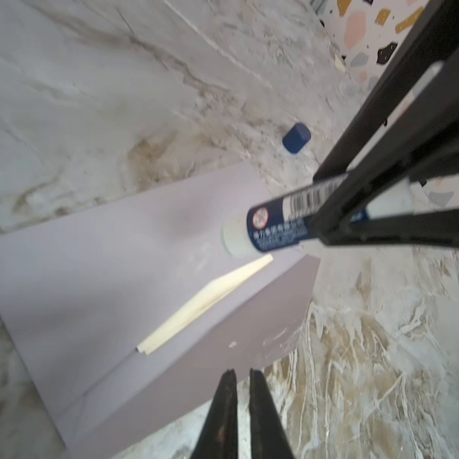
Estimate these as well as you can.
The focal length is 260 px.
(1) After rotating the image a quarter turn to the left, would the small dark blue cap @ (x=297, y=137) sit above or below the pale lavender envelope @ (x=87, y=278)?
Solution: above
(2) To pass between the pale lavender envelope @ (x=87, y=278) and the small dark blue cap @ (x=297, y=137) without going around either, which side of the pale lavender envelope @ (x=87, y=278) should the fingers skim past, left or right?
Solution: right
